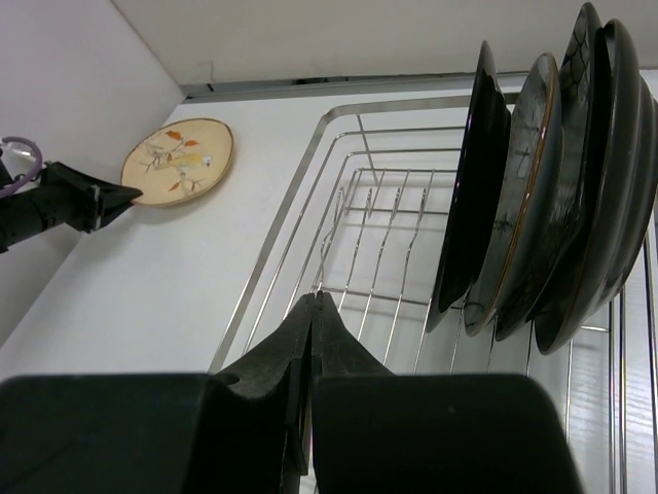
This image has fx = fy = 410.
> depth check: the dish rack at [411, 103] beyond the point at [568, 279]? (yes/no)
yes
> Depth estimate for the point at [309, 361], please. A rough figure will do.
about 9cm
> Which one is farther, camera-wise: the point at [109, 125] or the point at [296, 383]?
the point at [109, 125]
